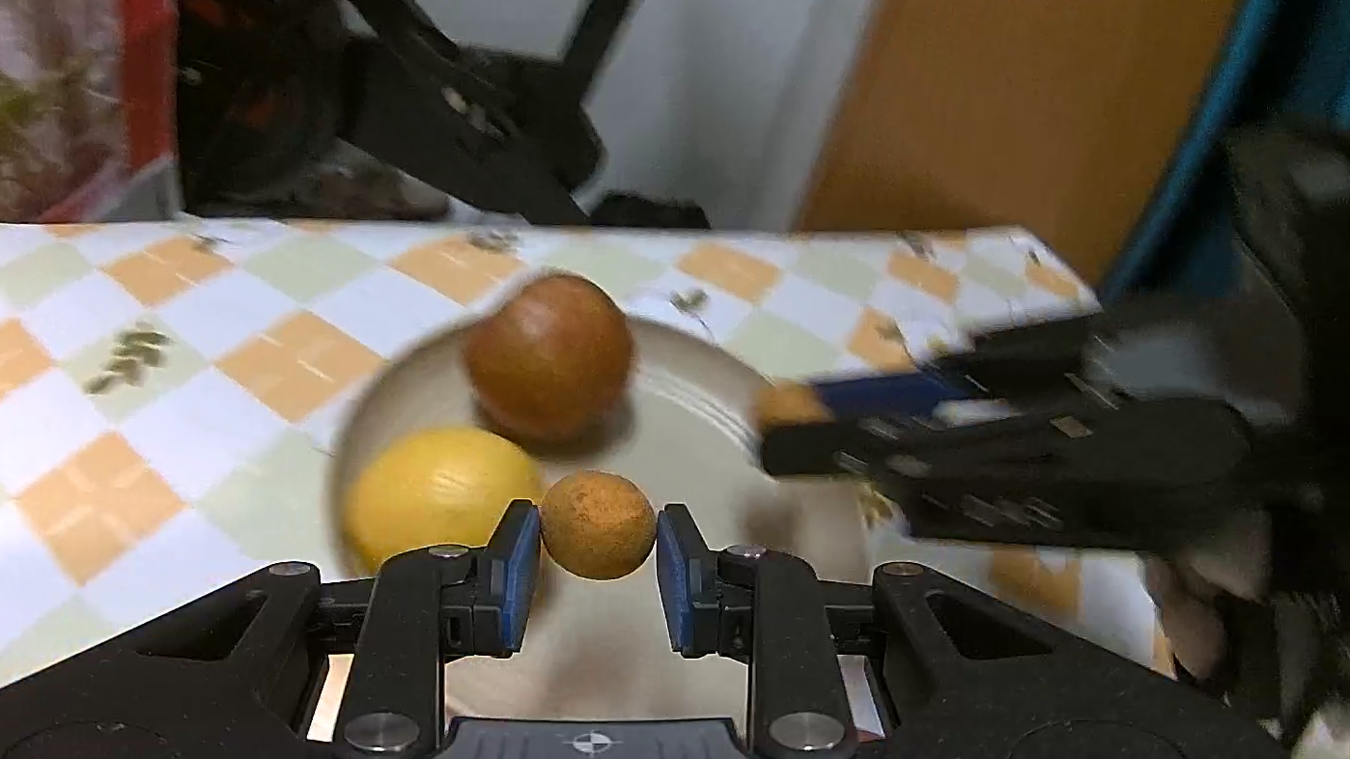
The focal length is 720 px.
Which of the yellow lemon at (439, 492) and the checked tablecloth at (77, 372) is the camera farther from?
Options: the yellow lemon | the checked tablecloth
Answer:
the checked tablecloth
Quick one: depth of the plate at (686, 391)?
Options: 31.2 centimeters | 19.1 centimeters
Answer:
31.2 centimeters
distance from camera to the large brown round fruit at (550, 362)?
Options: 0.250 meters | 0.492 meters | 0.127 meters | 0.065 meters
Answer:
0.250 meters
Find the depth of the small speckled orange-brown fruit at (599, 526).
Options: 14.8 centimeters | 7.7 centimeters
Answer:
14.8 centimeters
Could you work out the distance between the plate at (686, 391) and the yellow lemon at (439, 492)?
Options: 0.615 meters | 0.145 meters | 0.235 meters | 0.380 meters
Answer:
0.145 meters
